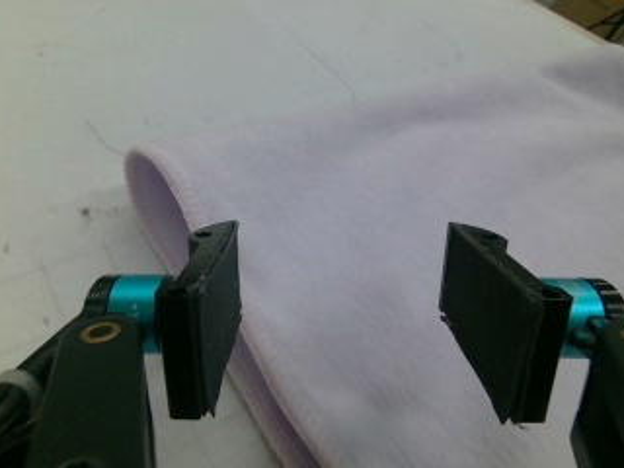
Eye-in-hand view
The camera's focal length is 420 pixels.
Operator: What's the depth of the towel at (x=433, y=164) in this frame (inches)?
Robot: Approximately 8.3 in
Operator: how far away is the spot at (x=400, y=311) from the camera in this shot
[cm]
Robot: Approximately 14.9 cm
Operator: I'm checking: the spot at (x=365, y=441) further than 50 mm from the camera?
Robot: Yes
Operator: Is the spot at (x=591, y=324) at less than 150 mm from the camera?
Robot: Yes
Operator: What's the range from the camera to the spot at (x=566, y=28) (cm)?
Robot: Approximately 44.0 cm
